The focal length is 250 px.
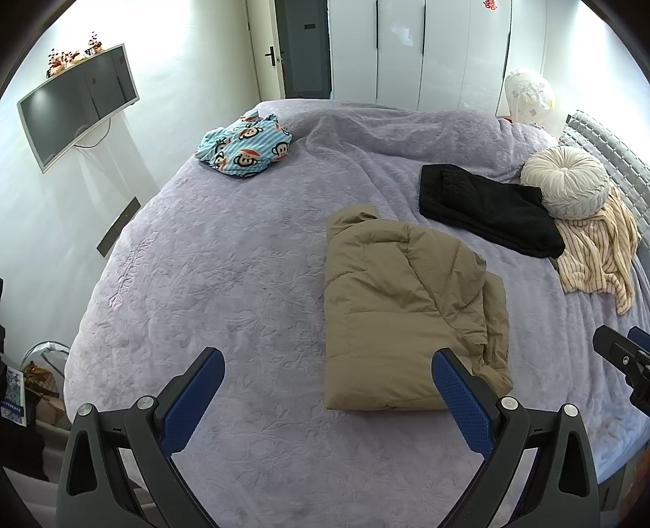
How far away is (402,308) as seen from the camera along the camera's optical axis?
0.35 m

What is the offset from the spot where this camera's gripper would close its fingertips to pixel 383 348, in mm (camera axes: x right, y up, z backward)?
(77, -60, -184)

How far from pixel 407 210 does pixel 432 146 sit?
13.55 inches

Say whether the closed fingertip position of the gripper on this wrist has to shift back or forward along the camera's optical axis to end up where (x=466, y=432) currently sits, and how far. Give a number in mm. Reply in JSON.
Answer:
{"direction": "back", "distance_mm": 61}

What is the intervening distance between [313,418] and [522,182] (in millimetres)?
942

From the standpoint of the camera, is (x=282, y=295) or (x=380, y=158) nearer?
(x=282, y=295)

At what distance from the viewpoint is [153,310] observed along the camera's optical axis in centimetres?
47.1

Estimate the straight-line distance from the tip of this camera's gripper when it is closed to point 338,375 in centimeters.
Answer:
21.0

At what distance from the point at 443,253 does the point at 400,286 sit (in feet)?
0.28

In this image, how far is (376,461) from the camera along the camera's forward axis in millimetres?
292

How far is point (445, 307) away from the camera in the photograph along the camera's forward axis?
1.074 feet

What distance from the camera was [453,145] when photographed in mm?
725

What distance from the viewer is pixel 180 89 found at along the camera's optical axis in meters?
1.18

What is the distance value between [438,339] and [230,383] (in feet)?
1.11

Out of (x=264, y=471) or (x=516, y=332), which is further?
(x=516, y=332)

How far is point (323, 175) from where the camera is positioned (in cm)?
71.9

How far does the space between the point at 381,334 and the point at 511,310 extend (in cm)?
36.1

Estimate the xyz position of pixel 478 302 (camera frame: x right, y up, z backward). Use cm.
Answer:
(23.0, -3.9, -32.4)

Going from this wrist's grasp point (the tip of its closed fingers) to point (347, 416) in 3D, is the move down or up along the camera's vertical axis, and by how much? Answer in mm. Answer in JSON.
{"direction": "down", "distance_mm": 179}

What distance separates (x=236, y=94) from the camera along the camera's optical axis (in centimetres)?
177.4

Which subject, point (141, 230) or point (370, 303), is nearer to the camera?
point (370, 303)

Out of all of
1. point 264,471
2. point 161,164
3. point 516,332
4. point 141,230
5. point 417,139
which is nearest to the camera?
point 264,471

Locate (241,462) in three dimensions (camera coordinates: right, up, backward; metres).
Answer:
(-0.128, -0.285, -0.292)

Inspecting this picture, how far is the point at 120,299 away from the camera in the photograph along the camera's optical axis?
1.573 feet

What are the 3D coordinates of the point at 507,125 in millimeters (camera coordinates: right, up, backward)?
(734, 607, -664)

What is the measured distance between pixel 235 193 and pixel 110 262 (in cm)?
45.9

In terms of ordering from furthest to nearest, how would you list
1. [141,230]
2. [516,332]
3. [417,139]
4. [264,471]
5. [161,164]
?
[161,164]
[417,139]
[141,230]
[516,332]
[264,471]
